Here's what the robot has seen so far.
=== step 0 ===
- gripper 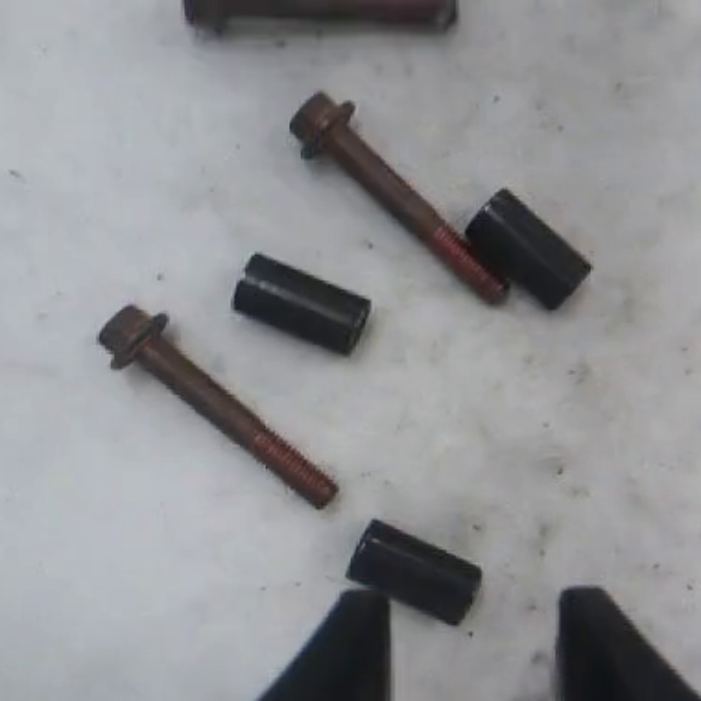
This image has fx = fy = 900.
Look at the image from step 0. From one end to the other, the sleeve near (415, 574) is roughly 3.5 centimetres.
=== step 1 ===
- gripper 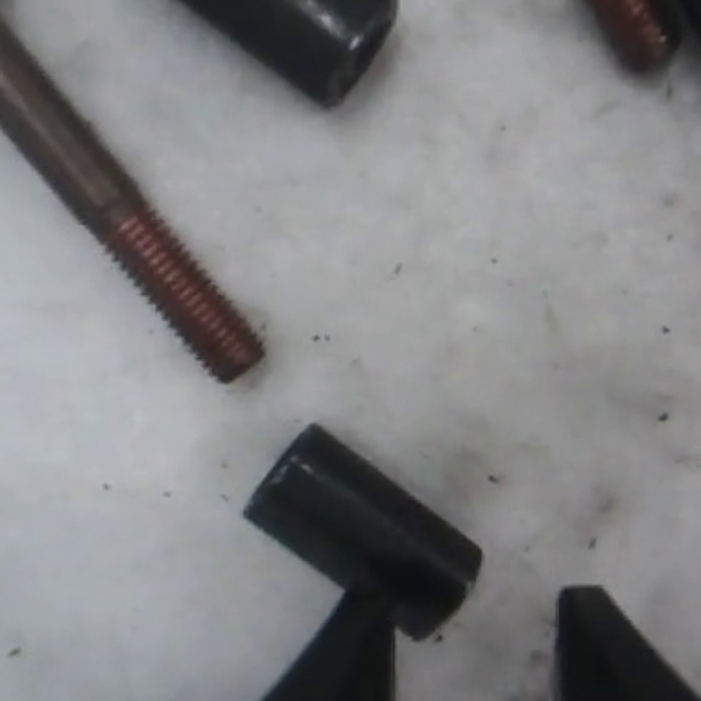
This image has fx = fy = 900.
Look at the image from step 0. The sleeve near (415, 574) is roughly 1.7 centimetres across.
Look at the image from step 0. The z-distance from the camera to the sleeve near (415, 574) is 23.9 centimetres.
